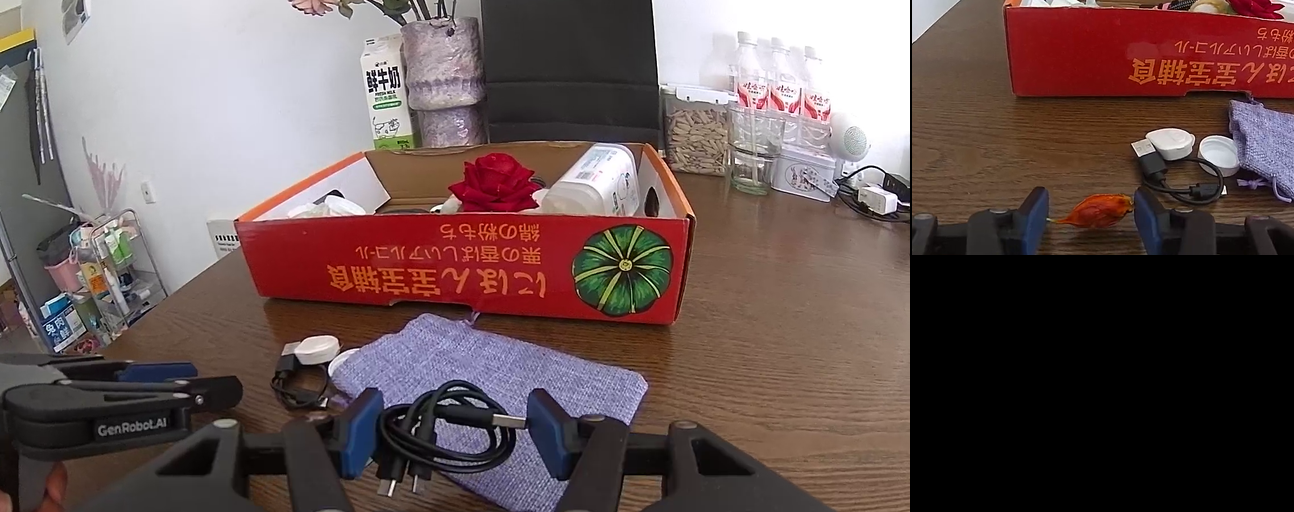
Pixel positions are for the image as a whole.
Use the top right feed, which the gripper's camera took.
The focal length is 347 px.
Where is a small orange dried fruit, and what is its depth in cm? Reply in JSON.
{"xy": [1103, 210], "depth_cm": 15.7}
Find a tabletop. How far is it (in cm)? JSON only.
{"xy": [933, 124], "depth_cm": 23.5}
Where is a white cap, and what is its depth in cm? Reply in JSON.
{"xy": [1221, 155], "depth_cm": 20.5}
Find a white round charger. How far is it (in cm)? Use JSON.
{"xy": [1170, 143], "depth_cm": 20.5}
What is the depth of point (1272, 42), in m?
0.236
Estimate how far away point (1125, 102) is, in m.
0.263
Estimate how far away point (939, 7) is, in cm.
77.1
